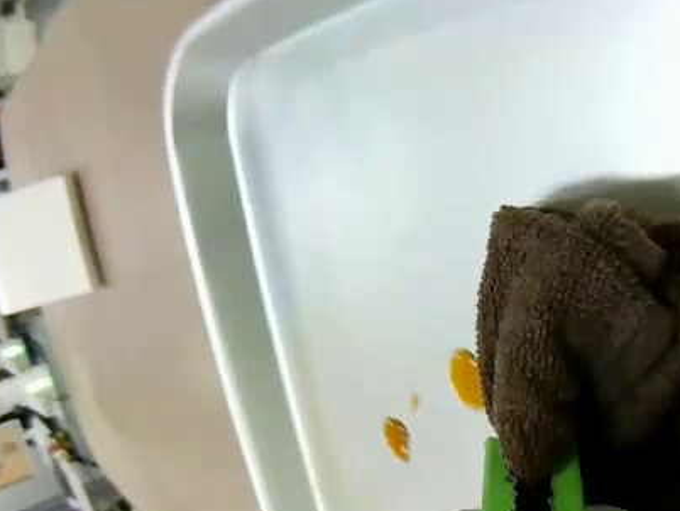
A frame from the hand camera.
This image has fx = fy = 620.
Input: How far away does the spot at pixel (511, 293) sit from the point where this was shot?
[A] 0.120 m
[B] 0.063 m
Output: A
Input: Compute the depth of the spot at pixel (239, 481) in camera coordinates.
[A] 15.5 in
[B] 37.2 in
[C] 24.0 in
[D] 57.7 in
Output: A
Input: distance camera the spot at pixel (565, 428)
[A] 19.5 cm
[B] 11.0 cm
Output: B
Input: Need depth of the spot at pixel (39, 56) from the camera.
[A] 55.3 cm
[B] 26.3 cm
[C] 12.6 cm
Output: A
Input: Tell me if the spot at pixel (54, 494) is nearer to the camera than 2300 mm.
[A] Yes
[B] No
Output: B
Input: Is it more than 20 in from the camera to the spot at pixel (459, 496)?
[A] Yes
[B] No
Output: B
